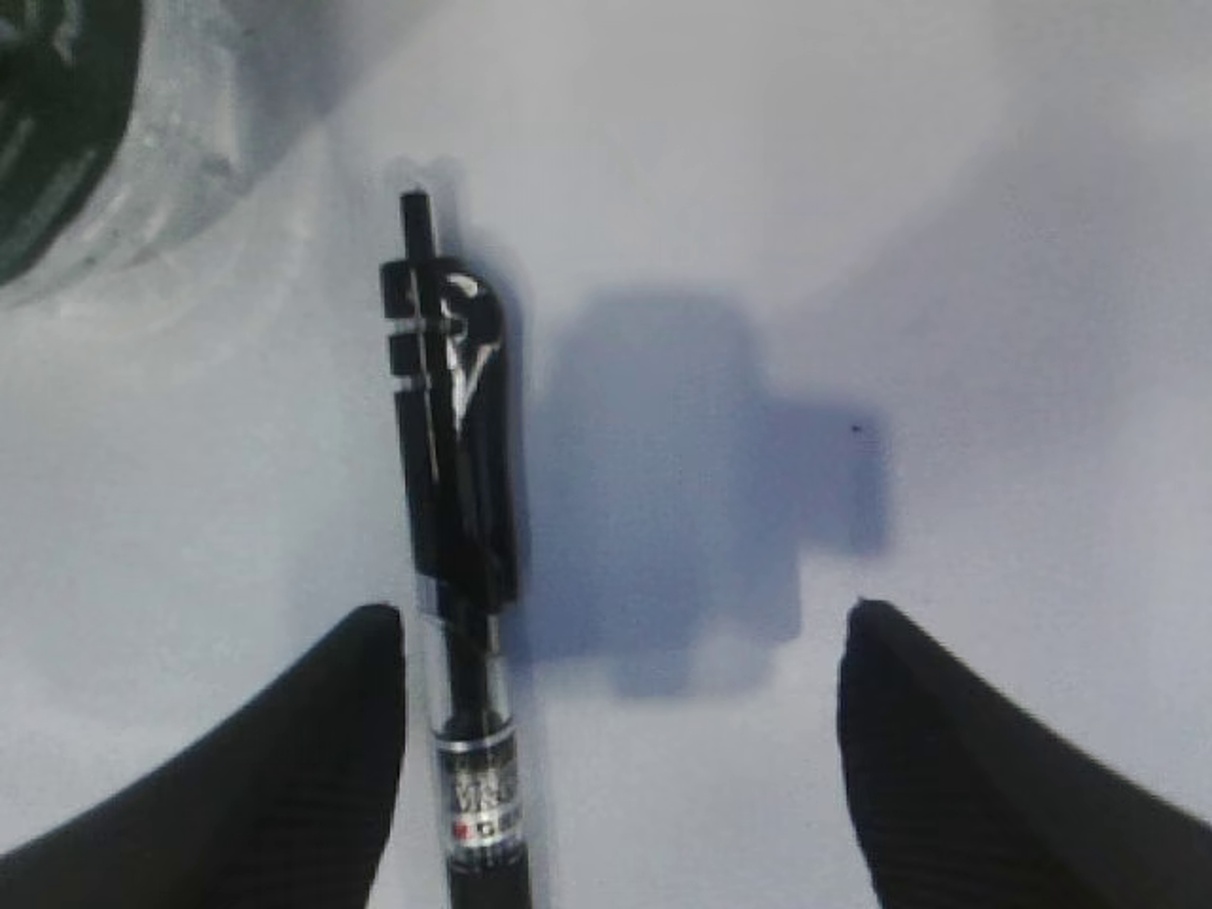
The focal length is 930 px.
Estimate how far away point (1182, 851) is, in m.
0.068
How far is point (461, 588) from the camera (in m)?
0.125
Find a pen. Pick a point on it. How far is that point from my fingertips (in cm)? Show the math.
Where the fingertips would meet: at (623, 668), depth ~ 12.0 cm
Pen: at (447, 339), depth ~ 12.2 cm
Forward = object depth - fingertip depth = 12.2 - 12.0 = 0.2 cm
Right of the fingertips ~ -2.3 cm
Down from the fingertips ~ -4.3 cm
Straight-line distance = sqrt(forward**2 + right**2 + down**2) = sqrt(0.2**2 + (-2.3)**2 + (-4.3)**2) = 4.9 cm
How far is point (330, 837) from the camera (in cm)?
9.3
